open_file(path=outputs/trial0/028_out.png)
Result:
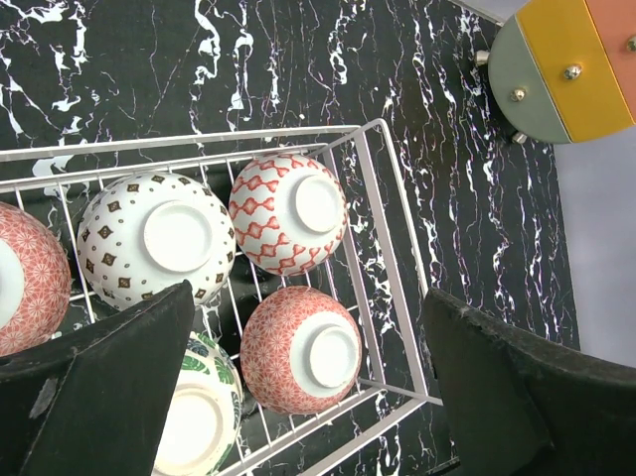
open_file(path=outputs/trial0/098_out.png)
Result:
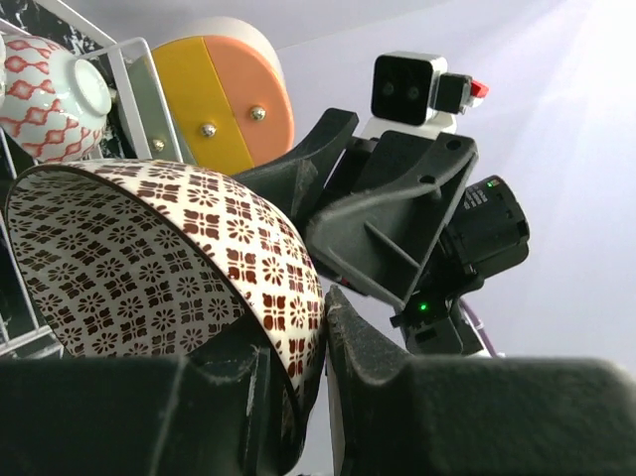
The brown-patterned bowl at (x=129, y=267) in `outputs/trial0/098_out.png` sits 5.8 in from the camera.
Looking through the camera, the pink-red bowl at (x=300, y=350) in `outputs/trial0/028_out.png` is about 12.1 in away.
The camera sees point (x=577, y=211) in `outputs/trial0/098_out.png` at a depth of 29.9 in.
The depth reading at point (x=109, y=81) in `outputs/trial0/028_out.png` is 13.5 in.
